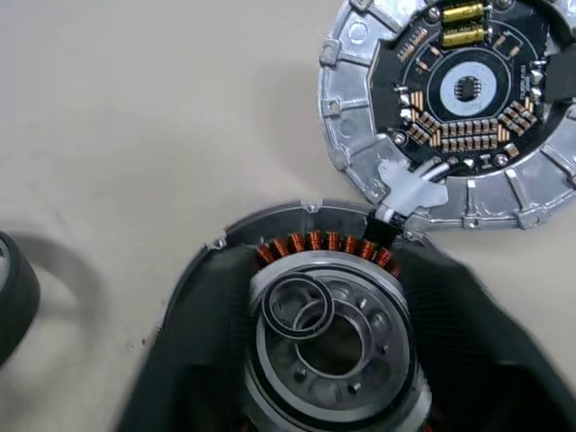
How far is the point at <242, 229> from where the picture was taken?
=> About 4.5 inches
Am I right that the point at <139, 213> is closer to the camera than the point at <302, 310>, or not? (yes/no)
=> No
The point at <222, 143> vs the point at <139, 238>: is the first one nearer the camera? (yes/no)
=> No
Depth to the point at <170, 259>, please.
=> About 5.5 inches
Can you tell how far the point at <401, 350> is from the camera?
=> About 3.8 inches
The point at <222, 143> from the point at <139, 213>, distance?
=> About 2.2 inches
